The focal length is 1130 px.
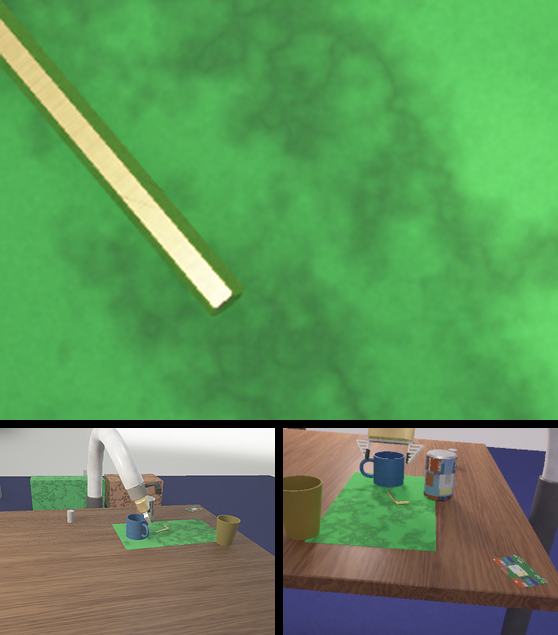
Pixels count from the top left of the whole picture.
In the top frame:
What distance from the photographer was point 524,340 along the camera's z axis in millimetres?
172

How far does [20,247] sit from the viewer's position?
0.186 metres

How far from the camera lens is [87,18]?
189 mm

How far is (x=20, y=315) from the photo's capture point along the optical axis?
0.184 metres

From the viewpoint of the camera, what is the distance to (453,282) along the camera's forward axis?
6.88 inches

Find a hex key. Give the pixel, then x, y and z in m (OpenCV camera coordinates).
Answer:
[33,81], at (-0.038, -0.020, 0.183)

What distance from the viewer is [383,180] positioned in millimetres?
178
